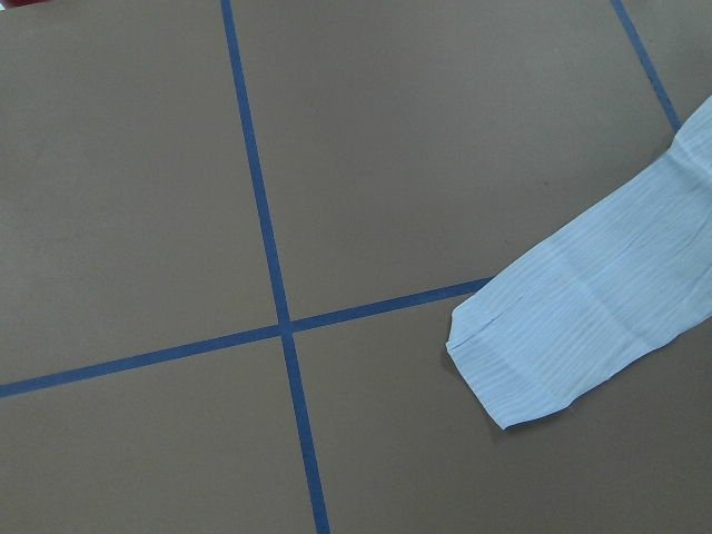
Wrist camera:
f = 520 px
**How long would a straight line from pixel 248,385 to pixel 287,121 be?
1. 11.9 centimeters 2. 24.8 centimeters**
2

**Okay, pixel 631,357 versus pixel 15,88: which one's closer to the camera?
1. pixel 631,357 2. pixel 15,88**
1

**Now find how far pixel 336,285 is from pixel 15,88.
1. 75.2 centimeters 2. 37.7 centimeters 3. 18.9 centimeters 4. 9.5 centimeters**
2

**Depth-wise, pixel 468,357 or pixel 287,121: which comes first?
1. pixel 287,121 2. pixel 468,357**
2

